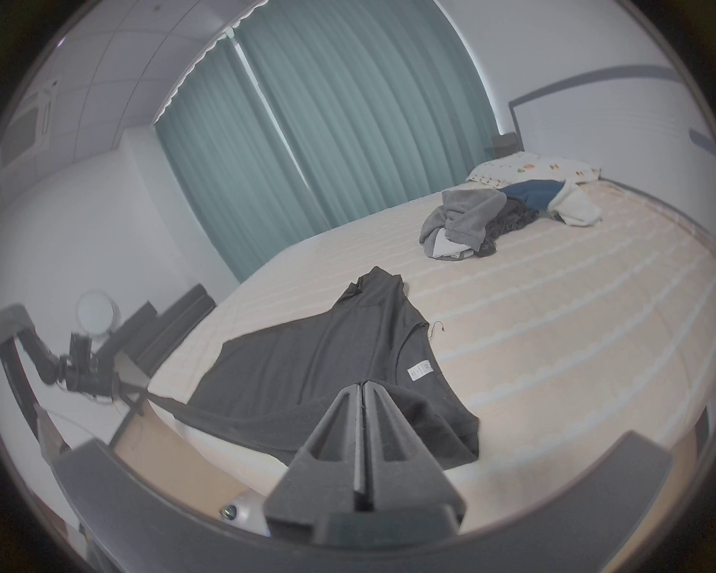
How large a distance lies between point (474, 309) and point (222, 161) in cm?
249.2

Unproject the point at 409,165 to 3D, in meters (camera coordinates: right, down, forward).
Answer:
(0.421, -0.964, 1.365)

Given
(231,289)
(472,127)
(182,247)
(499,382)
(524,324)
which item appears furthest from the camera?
(231,289)

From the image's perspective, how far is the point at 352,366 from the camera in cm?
29.6

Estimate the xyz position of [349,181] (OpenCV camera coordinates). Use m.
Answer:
(-0.067, -0.898, 1.525)

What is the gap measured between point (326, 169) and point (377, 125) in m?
0.555

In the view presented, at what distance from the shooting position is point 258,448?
206mm

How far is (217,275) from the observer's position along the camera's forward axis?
2.218 m

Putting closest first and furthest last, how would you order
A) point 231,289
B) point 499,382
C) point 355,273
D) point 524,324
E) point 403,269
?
point 499,382 < point 524,324 < point 403,269 < point 355,273 < point 231,289

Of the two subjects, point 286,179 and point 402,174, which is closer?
point 402,174

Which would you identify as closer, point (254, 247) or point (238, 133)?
point (238, 133)

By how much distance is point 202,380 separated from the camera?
0.409 meters

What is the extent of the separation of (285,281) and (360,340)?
59.7 cm

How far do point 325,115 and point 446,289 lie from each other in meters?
1.690

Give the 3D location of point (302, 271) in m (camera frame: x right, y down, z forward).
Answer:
(-0.245, -0.067, 0.841)

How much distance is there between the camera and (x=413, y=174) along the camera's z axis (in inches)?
54.90

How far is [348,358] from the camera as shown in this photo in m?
0.315

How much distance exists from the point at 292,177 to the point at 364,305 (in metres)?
1.699

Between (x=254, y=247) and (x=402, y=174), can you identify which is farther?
(x=254, y=247)

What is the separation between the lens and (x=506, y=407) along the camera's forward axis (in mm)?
156

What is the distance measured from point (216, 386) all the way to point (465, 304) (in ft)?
1.878

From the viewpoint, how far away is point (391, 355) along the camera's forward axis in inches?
11.22

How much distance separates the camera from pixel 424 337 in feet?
0.948
